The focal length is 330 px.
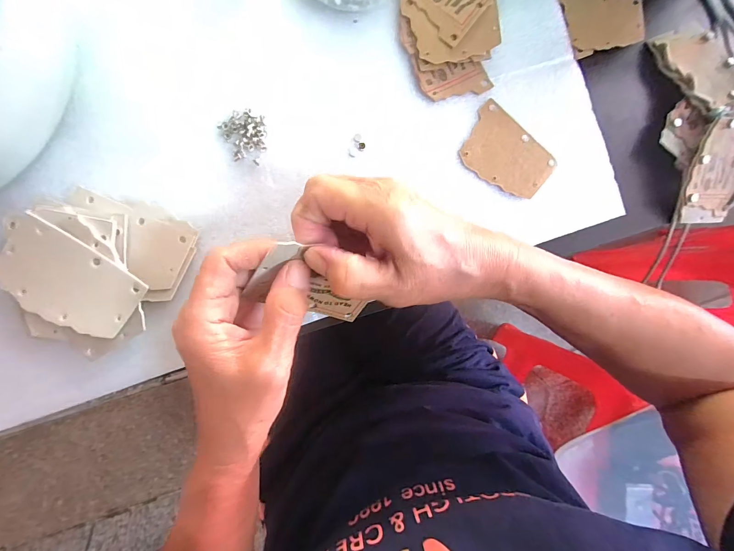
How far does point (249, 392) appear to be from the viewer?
180 millimetres

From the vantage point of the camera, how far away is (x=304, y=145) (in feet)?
0.85

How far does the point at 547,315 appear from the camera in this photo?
0.22 m

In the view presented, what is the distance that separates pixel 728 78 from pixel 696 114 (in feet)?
0.14

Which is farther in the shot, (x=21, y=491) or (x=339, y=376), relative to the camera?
(x=21, y=491)

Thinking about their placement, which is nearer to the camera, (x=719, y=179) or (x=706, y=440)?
(x=706, y=440)

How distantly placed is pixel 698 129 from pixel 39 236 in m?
0.51

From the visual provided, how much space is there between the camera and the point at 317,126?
26.3 centimetres

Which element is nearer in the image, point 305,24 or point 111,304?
point 111,304

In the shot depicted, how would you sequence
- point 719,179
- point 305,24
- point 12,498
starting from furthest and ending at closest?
point 12,498, point 719,179, point 305,24

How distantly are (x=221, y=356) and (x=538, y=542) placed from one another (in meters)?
0.20

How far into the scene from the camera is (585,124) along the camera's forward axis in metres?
0.28

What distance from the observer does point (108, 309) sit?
0.22 meters

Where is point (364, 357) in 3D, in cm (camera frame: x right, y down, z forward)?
(-0.3, 10.6, 43.4)

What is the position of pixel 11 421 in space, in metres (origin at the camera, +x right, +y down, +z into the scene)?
(-0.244, 0.100, 0.229)

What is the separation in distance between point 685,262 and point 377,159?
1.03 m

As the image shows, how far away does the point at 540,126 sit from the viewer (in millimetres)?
277

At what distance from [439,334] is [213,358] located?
30.3cm

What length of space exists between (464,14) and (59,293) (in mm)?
359

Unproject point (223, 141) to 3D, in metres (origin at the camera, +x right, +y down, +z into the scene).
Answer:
(-0.108, -0.101, 0.252)

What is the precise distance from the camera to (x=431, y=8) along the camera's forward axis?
26.6 centimetres

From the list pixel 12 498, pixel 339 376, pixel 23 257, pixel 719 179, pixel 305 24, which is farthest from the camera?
pixel 12 498

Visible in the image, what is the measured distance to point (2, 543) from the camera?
89.2cm
